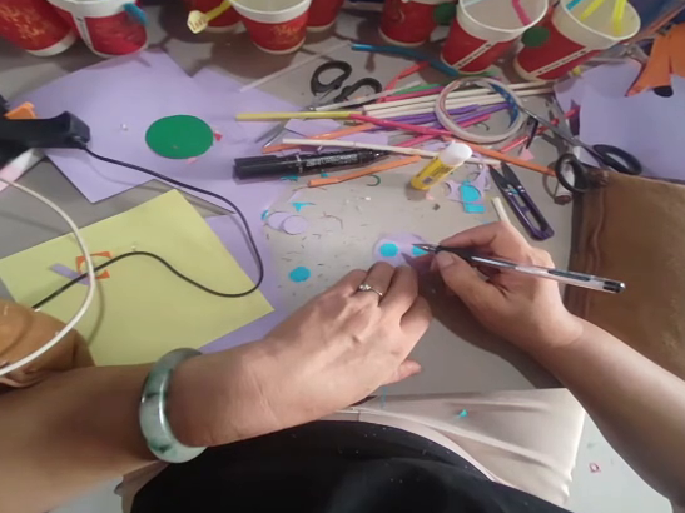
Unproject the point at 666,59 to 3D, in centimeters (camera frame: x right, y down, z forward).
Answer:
(35.2, -28.6, 42.4)

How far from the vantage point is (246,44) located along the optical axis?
1.158 ft

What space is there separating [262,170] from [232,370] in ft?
0.660

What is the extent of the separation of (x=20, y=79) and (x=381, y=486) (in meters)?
0.468

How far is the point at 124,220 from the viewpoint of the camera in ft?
0.984

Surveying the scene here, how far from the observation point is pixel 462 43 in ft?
1.115

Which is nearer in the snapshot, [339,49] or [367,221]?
[367,221]

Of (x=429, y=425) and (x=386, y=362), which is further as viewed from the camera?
(x=429, y=425)

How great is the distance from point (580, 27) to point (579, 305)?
1.016 feet

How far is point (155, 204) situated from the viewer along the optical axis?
30.5cm

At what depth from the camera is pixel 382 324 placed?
24.8cm

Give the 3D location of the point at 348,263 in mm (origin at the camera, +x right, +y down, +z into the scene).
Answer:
(4, 6, 324)

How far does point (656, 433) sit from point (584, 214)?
215 mm

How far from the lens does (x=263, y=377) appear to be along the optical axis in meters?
0.207

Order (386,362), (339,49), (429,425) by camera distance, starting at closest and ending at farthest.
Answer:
(386,362)
(339,49)
(429,425)

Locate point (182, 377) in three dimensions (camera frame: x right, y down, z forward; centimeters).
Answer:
(-8.1, 8.0, 20.7)

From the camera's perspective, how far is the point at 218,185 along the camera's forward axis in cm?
31.7

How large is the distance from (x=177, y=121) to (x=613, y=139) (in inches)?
15.91

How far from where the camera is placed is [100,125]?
1.000ft

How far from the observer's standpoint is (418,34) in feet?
1.172

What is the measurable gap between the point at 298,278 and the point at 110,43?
0.299 meters

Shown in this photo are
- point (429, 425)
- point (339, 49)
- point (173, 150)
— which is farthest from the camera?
point (429, 425)

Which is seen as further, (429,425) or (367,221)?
(429,425)
